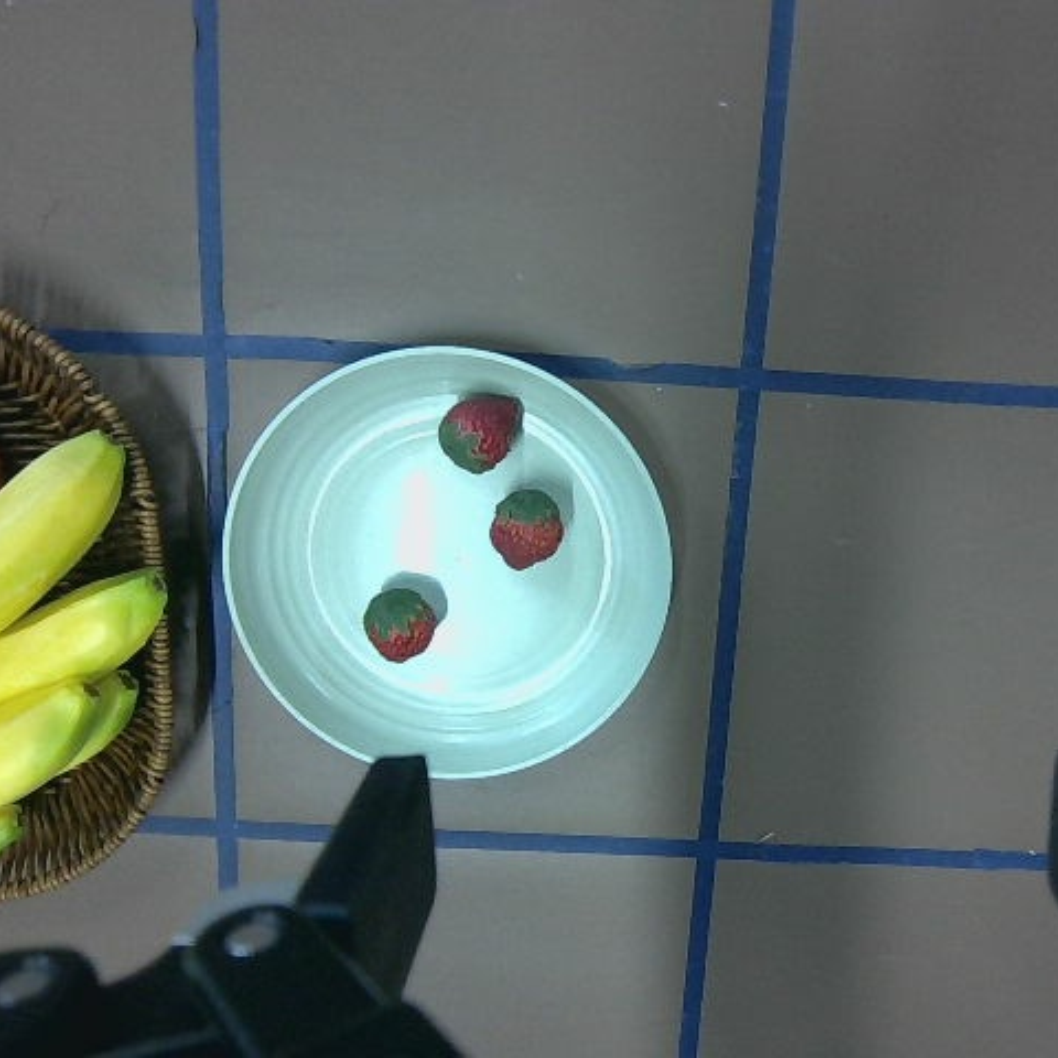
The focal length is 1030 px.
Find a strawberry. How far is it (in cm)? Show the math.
Position in the image: (479, 430)
Endpoints: (451, 458), (512, 397)
Apparent size = √((512 - 451)² + (458 - 397)²) = 86 px
Real size ≈ 3.7 cm
Depth = focal length · real size / apparent size = 1030 · 3.7 / 86 = 44.3 cm
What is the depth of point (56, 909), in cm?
51.6
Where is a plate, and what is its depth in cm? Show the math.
Position in the image: (347, 508)
Endpoints: (229, 509), (667, 612)
Apparent size = √((667 - 229)² + (612 - 509)²) = 450 px
Real size ≈ 19.7 cm
Depth = focal length · real size / apparent size = 1030 · 19.7 / 450 = 45.1 cm
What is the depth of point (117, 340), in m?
0.454
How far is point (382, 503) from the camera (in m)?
0.468
